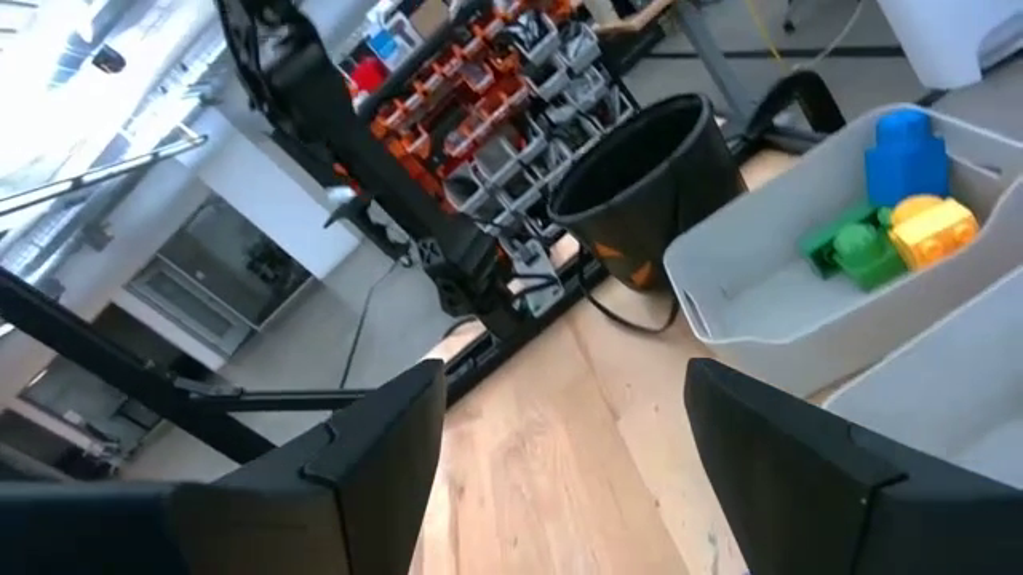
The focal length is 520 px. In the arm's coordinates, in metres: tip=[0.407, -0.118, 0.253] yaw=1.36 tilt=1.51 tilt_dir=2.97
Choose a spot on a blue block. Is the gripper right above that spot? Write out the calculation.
Blue block: pixel (907, 158)
Where the gripper would land: below the image
Error right in the image ~ 0.188 m
Error up in the image ~ 0.241 m
Image right, in the arm's axes = (cos(yaw), sin(yaw)) = (cos(1.36), sin(1.36)) = (0.209, 0.978)
Image up, in the arm's axes = (-sin(yaw), cos(yaw)) = (-0.978, 0.209)
Move = error right * image right + error up * image up = 0.188 * (0.209, 0.978) + 0.241 * (-0.978, 0.209) = (-0.196, 0.234) m
Target = tip + move = (0.407, -0.118) + (-0.196, 0.234) = (0.211, 0.116) m
Distance to move = sqrt((-0.196)**2 + 0.234**2) = 0.305 m
Lined up (within 0.02 m)? 0.305 >= 0.02, so no
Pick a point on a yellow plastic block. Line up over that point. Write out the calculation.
Yellow plastic block: pixel (929, 233)
Where the gripper would land: below the image
Error right in the image ~ 0.153 m
Error up in the image ~ 0.181 m
Image right, in the arm's axes = (cos(yaw), sin(yaw)) = (cos(1.36), sin(1.36)) = (0.209, 0.978)
Image up, in the arm's axes = (-sin(yaw), cos(yaw)) = (-0.978, 0.209)
Move = error right * image right + error up * image up = 0.153 * (0.209, 0.978) + 0.181 * (-0.978, 0.209) = (-0.145, 0.187) m
Target = tip + move = (0.407, -0.118) + (-0.145, 0.187) = (0.262, 0.069) m
Distance to move = sqrt((-0.145)**2 + 0.187**2) = 0.237 m
Lined up already (within 0.02 m)? 0.237 >= 0.02, so no
